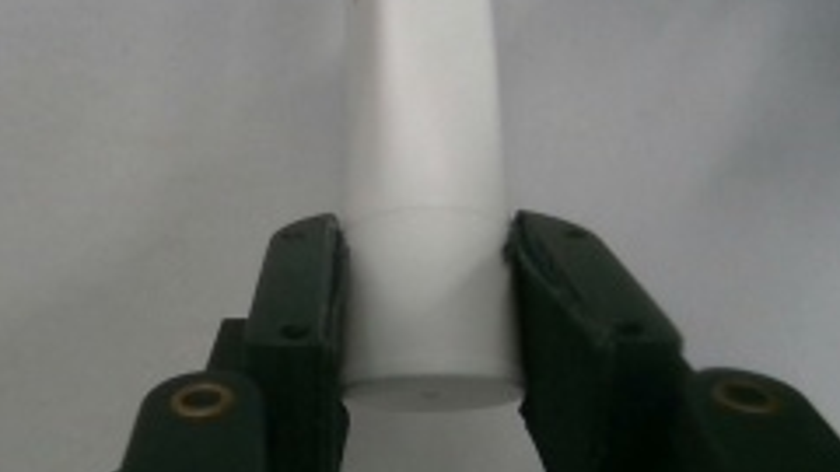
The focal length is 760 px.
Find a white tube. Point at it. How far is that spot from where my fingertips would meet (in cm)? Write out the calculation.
Where the fingertips would meet: at (412, 285), depth ≈ 11.4 cm
White tube: at (432, 319), depth ≈ 7.8 cm
Forward = object depth - fingertip depth = 7.8 - 11.4 = -3.6 cm
Right of the fingertips ≈ -0.1 cm
Down from the fingertips ≈ 0.1 cm
Distance = √(forward² + right² + down²) = √((-3.6)² + (-0.1)² + 0.1²) = 3.6 cm
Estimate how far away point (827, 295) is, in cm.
15.8
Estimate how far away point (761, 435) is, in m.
0.063
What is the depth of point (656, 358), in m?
0.068
